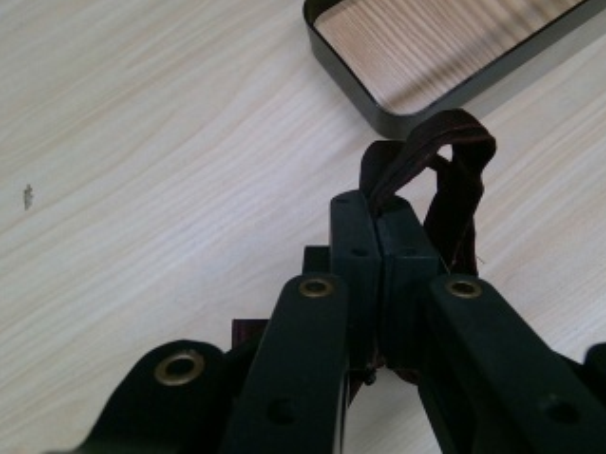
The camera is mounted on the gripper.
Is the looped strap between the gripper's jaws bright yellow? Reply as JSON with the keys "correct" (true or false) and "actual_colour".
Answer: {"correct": false, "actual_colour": "dark brown"}
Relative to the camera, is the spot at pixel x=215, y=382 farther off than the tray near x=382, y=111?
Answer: no
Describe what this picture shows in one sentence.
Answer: A dark gripper holds a looped dark fabric strap above a pale wood-look surface, with part of a dark-rimmed tray at the top.
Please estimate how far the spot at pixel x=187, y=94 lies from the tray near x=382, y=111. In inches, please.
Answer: 5.0 in
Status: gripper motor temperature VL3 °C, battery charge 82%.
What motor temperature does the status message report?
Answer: VL3 °C
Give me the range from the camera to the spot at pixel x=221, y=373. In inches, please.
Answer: 2.4 in
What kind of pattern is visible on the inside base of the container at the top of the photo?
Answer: It has a light brown wood-grain pattern with fine lines.
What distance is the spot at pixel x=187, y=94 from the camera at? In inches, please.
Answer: 10.4 in
